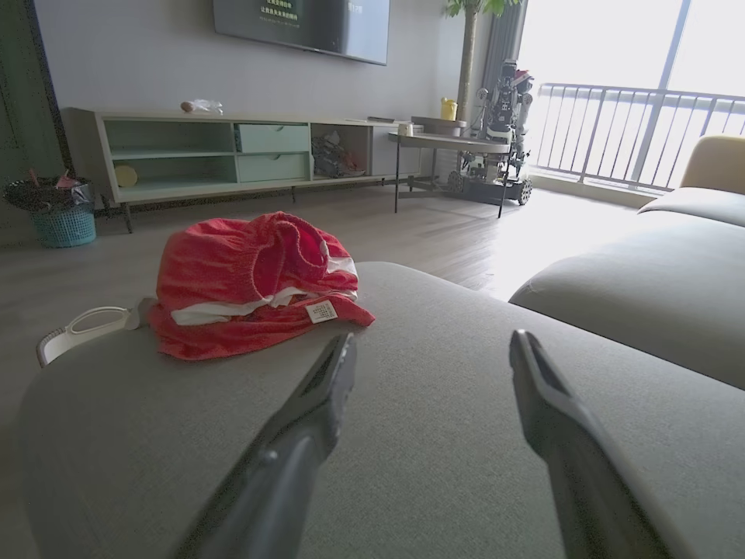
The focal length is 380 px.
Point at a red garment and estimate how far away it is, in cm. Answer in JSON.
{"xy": [248, 270], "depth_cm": 37.5}
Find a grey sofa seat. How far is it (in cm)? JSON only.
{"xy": [700, 289], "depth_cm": 67.5}
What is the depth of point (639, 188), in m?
3.616
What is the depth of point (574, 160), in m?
3.894
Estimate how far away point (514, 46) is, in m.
3.680
